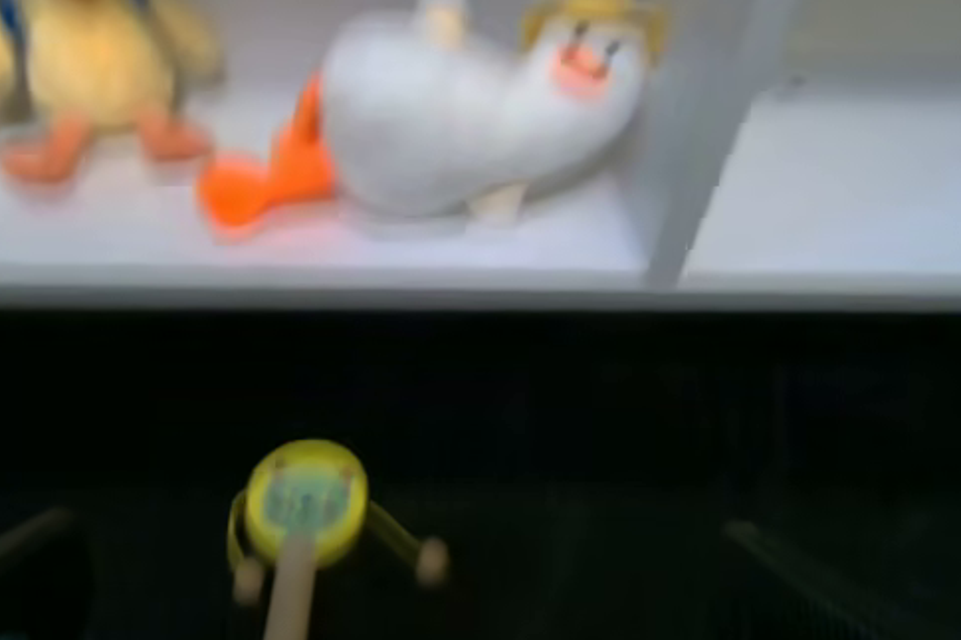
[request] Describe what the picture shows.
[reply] A blurry view of a white shelf with a white plush bird lying on its side and part of a yellow plush toy with orange feet, above a dark area where a yellow rattle drum on a wooden handle can be seen.
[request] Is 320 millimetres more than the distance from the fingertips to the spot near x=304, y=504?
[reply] yes
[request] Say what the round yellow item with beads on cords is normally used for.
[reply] Making a rattling or drumming sound when twisted
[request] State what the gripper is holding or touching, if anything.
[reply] It's unclear whether the gripper is holding anything, though a yellow rattle drum on a wooden handle rises from the bottom edge of the view.
